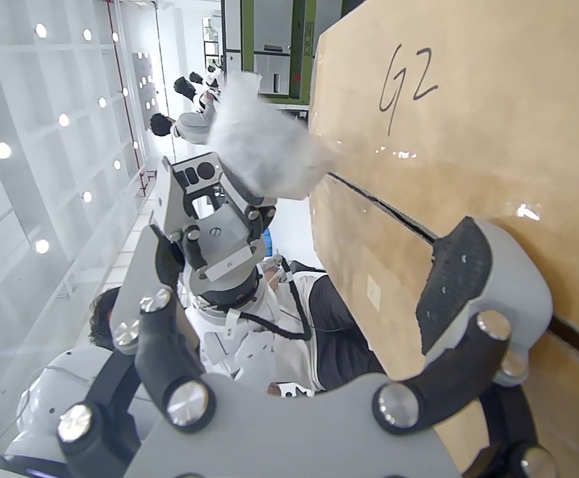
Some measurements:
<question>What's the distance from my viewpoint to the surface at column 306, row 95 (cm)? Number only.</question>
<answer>154.6</answer>
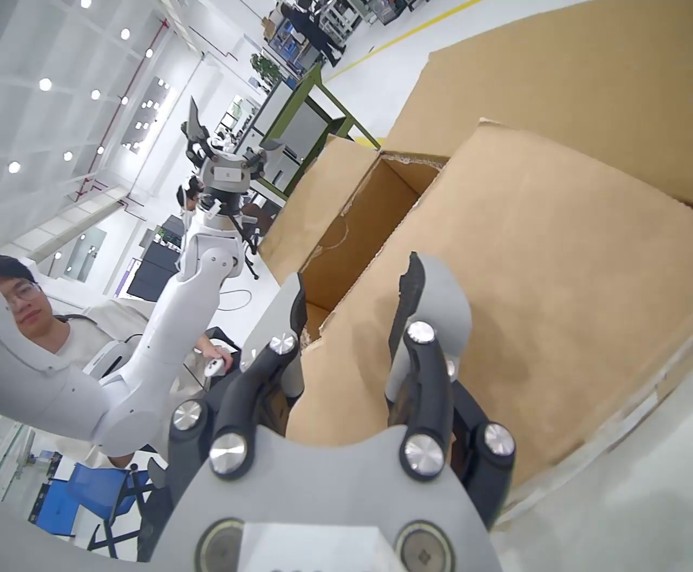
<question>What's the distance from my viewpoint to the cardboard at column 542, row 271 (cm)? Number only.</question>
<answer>12.6</answer>
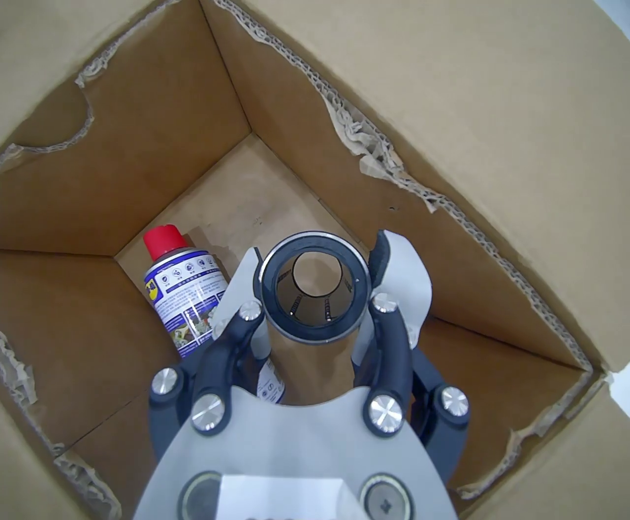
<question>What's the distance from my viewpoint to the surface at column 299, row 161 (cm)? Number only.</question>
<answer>22.7</answer>
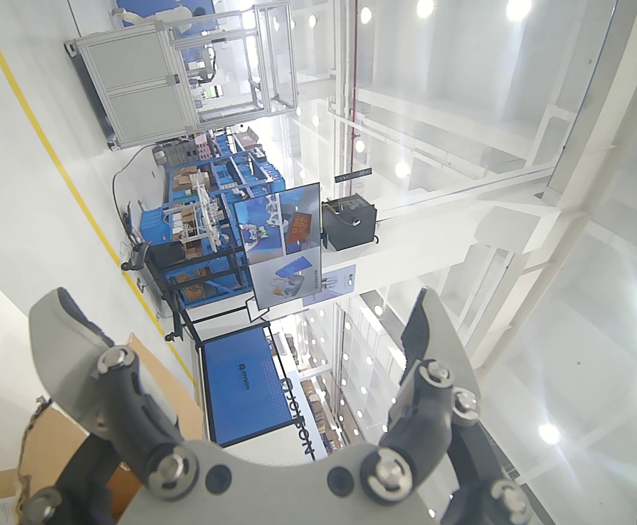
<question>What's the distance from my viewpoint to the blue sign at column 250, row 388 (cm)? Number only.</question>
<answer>288.9</answer>
